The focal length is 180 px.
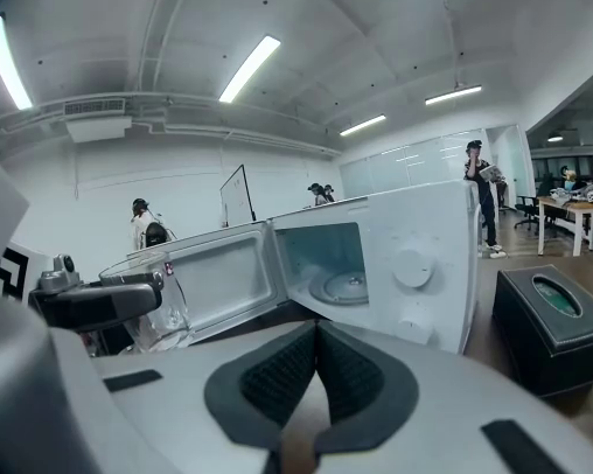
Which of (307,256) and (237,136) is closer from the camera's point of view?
(307,256)

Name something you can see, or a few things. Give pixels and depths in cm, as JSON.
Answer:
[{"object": "turntable", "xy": [343, 284], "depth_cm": 44.8}]

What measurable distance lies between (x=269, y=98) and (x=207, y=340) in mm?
4768

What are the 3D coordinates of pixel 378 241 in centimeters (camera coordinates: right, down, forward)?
(9.1, 0.5, 18.2)

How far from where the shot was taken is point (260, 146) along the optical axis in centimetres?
400.9

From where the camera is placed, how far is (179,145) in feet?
9.501

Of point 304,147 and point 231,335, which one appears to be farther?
point 304,147

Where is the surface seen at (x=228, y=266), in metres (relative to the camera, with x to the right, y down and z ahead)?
(-0.175, 0.076, 0.439)

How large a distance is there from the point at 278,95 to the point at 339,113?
6.016 feet

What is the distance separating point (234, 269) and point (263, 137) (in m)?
3.927

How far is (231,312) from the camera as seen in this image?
433 millimetres

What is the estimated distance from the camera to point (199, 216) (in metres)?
3.140

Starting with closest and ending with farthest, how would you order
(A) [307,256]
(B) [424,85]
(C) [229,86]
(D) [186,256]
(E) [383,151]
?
(D) [186,256] < (A) [307,256] < (C) [229,86] < (B) [424,85] < (E) [383,151]

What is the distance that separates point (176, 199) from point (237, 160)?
1.509m

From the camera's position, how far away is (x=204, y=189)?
3.228 meters

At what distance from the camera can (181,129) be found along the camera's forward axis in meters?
2.536

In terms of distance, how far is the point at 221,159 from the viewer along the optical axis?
11.242 feet

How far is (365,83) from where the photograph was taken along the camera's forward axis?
3.248 meters
